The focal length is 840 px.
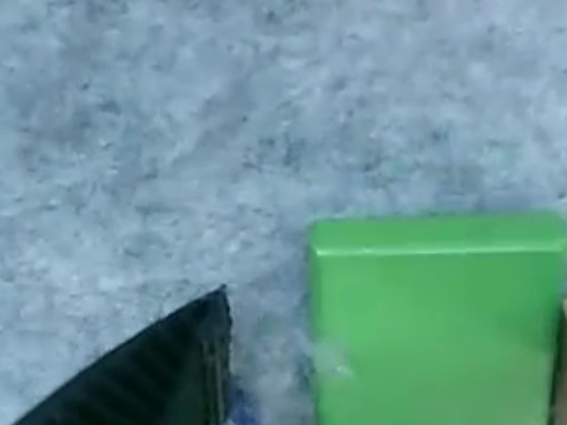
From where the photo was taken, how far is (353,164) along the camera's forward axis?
0.392 feet

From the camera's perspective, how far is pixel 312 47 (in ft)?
0.367

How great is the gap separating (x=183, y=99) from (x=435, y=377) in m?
0.054

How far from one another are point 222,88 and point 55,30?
0.024m

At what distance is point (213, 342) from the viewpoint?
0.119 meters

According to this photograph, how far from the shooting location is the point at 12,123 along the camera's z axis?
0.385ft

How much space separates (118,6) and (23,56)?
1.5cm

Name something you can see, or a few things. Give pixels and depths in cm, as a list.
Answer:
- green square (439, 327): 12.0 cm

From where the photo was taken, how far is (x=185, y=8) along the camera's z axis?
0.110 meters

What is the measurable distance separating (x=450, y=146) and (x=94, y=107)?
0.050m

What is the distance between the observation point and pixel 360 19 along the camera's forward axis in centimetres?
11.0

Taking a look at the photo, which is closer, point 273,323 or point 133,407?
point 133,407

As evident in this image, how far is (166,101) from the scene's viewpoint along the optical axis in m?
0.115

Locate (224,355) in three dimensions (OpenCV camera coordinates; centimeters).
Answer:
(-0.9, 2.1, 12.3)

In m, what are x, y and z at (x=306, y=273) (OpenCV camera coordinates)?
(0.004, 0.009, 0.128)

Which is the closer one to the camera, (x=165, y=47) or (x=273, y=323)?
(x=165, y=47)

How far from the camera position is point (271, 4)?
10.9cm
